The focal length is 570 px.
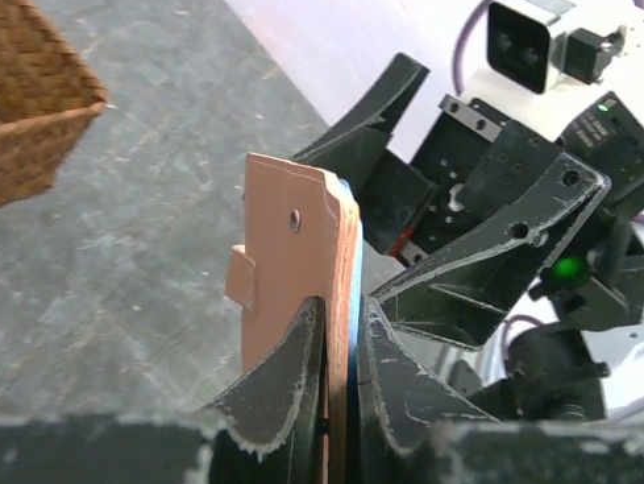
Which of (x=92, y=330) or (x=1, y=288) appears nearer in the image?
(x=1, y=288)

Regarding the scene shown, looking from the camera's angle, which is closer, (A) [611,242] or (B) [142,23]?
(A) [611,242]

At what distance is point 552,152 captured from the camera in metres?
0.27

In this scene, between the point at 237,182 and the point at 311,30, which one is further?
the point at 311,30

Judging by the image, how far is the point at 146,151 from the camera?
0.46 m

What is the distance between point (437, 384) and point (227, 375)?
1.030ft

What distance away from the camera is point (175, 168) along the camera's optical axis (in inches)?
18.72

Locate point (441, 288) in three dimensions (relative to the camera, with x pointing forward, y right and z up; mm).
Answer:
(246, 52, -20)

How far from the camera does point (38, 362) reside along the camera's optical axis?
0.982ft

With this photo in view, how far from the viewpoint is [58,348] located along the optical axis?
0.31m

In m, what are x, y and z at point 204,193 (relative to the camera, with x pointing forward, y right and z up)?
(0.484, -0.098, 0.041)

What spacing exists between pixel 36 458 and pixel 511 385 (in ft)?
1.68

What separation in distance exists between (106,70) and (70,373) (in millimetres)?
281

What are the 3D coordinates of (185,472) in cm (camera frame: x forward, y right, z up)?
(3.2, -0.8, -1.3)

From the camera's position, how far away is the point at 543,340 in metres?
0.48

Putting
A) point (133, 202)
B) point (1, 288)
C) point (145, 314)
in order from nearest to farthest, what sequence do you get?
point (1, 288) < point (145, 314) < point (133, 202)

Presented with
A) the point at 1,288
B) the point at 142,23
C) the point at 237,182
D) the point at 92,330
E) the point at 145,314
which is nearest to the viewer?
the point at 1,288

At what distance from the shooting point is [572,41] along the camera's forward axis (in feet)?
0.86

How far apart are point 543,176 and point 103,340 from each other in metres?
0.25

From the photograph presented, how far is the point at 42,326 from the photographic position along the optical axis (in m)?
0.31

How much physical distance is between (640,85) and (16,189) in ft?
2.14

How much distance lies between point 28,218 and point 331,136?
19.0 centimetres

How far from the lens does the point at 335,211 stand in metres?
0.12
